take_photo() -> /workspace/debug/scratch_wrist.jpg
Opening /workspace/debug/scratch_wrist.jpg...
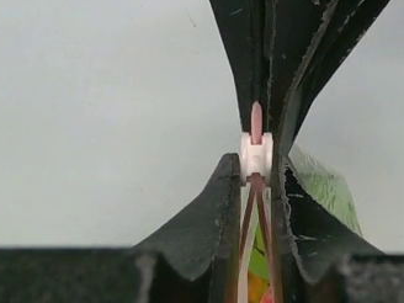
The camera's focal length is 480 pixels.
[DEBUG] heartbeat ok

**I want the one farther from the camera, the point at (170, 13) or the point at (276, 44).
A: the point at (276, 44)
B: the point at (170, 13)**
B

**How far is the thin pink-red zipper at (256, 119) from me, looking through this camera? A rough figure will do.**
6 inches

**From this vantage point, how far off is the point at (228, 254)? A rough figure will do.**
3 inches

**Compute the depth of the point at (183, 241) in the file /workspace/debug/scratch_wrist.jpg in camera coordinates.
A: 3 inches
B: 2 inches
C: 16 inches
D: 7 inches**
A

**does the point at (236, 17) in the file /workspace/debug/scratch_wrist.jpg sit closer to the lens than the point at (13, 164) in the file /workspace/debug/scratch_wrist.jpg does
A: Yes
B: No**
A

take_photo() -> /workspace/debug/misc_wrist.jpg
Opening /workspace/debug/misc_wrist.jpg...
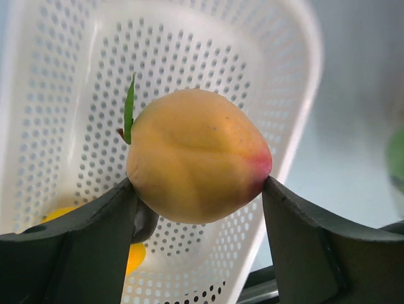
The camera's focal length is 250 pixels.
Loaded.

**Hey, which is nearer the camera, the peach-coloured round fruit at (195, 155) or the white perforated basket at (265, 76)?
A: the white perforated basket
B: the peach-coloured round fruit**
B

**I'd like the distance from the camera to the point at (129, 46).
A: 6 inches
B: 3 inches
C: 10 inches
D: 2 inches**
C

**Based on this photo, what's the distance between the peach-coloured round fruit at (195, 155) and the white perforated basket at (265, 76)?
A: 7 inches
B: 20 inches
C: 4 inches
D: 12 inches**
A

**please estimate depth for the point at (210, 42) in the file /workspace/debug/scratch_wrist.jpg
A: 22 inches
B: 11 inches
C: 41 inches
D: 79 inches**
A

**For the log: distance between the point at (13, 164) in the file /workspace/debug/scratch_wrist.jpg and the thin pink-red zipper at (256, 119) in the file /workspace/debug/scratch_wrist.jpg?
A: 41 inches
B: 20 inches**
B

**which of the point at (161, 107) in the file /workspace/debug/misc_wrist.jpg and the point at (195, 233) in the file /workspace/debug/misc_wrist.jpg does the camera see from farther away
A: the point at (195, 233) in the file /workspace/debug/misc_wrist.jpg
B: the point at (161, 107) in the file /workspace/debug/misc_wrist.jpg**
A

